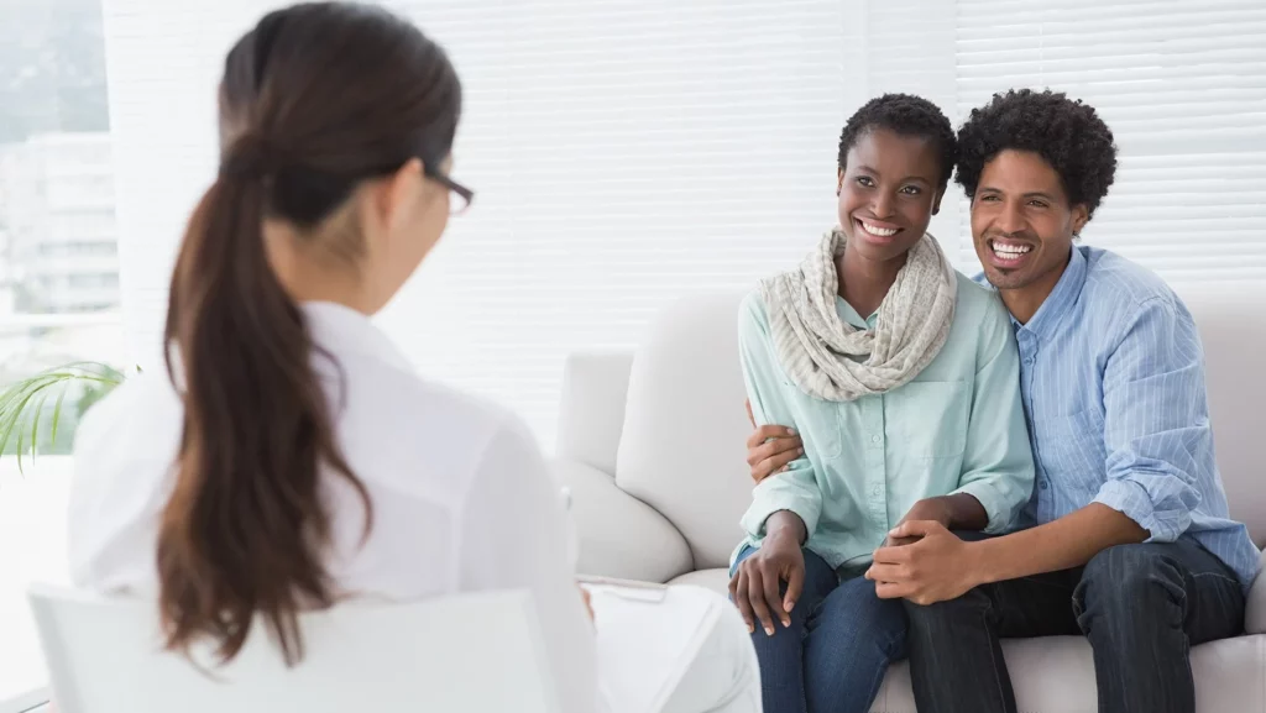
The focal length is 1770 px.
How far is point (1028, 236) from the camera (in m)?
2.42
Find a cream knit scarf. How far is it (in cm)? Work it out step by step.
Pixel: (840, 340)
Opposite edges: (774, 342), (953, 304)
Span in pixels = sqrt((953 - 774)^2 + (342 - 304)^2) = 183 px
Actual span ≈ 25.8 cm
Distance = focal length * actual span / span in pixels = 1770 * 25.8 / 183 = 249.5 cm
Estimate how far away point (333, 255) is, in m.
1.65
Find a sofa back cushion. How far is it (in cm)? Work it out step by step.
Pixel: (689, 425)
Opposite edges: (686, 299), (696, 567)
Span in pixels = sqrt((696 - 686)^2 + (567 - 299)^2) = 268 px
Actual span ≈ 42.9 cm
Distance = focal length * actual span / span in pixels = 1770 * 42.9 / 268 = 283.3 cm
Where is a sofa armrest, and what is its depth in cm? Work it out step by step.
Pixel: (620, 529)
Opposite edges: (550, 466), (674, 576)
Span in pixels = sqrt((674 - 550)^2 + (576 - 466)^2) = 166 px
Actual span ≈ 25.5 cm
Distance = focal length * actual span / span in pixels = 1770 * 25.5 / 166 = 271.9 cm
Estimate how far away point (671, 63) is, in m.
3.35
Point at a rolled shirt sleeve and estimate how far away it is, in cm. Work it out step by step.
Pixel: (772, 412)
Opposite edges: (748, 295), (806, 530)
Span in pixels = sqrt((806 - 748)^2 + (530 - 295)^2) = 242 px
Actual span ≈ 35.3 cm
Distance = focal length * actual span / span in pixels = 1770 * 35.3 / 242 = 258.2 cm
